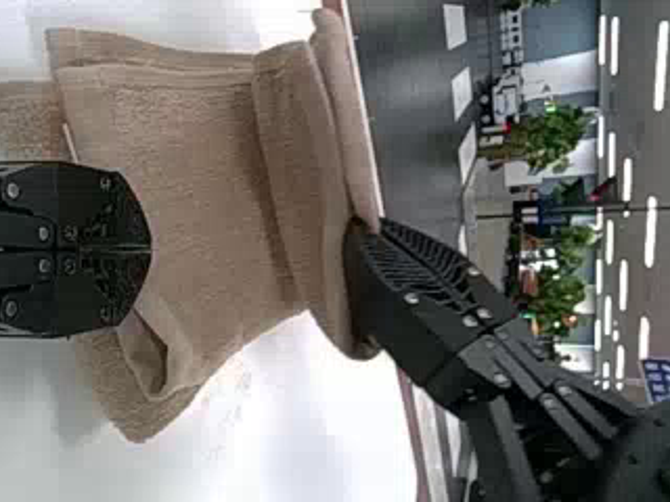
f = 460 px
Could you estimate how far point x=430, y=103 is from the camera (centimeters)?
The camera is 483.4 centimeters from point x=430, y=103.
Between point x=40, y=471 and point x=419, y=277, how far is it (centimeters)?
They're about 18.6 centimeters apart.
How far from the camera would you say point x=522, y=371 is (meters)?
It's roughly 0.179 meters from the lens.
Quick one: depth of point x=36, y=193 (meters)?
Estimated at 0.123 meters.
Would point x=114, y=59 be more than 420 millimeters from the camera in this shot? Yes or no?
no
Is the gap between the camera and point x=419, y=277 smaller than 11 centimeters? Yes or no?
no
